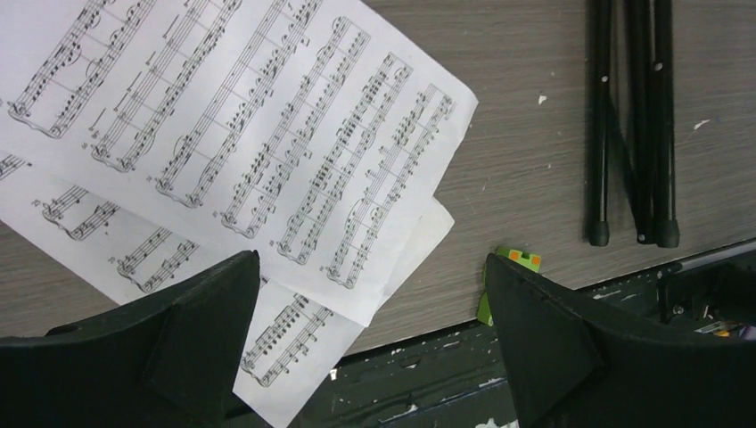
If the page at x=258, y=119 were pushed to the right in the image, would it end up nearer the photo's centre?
yes
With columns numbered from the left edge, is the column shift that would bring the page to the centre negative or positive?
positive
